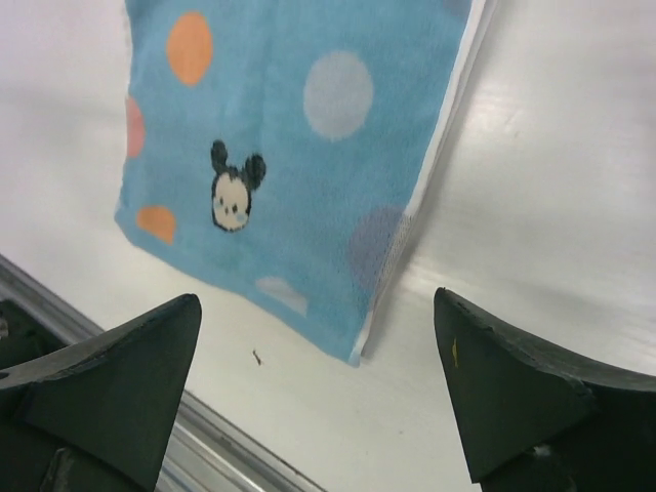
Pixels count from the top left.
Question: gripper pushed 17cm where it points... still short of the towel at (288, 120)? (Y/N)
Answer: N

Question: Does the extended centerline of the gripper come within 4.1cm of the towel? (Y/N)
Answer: Y

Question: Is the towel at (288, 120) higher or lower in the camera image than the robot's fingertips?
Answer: higher

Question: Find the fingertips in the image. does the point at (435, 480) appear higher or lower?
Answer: lower

